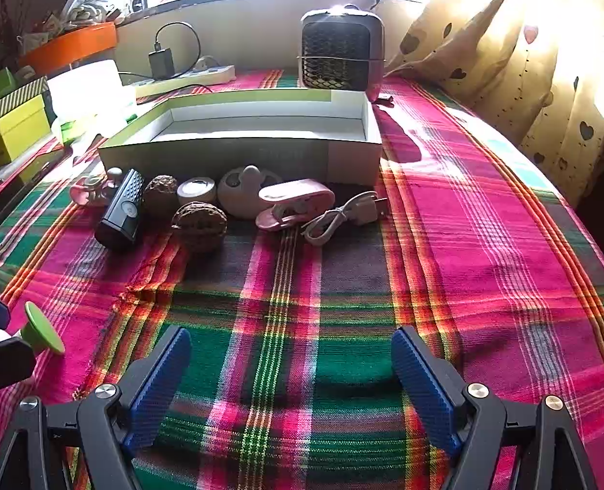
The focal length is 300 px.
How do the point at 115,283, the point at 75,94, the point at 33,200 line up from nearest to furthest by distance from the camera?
the point at 115,283 → the point at 33,200 → the point at 75,94

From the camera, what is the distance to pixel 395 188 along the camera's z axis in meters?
0.22

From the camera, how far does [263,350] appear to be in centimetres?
12.6

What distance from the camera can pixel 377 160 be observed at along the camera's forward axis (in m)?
0.20

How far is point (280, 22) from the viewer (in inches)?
22.06

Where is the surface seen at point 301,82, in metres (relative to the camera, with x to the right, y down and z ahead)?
(0.001, -0.231, 0.379)

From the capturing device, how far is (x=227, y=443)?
0.305 ft

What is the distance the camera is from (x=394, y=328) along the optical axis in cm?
13.3

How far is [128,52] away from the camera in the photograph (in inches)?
23.45

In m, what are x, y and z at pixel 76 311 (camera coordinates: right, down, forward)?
(-0.132, 0.039, 0.135)

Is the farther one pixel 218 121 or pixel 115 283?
pixel 218 121

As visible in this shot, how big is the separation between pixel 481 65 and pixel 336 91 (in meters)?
0.47

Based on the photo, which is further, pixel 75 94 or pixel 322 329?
pixel 75 94

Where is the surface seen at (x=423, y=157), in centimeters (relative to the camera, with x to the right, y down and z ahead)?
(11.8, -8.4, 26.1)

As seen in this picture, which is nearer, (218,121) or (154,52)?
(218,121)

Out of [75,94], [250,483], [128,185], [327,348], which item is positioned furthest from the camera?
[75,94]

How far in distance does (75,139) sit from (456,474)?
0.51 metres

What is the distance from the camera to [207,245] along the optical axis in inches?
6.47

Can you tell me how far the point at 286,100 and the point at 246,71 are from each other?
382 millimetres

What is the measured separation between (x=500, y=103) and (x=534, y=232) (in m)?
0.61

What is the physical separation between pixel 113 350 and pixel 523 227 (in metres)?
0.28

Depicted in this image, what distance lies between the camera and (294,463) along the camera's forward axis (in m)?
0.09

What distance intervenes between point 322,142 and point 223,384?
0.531ft
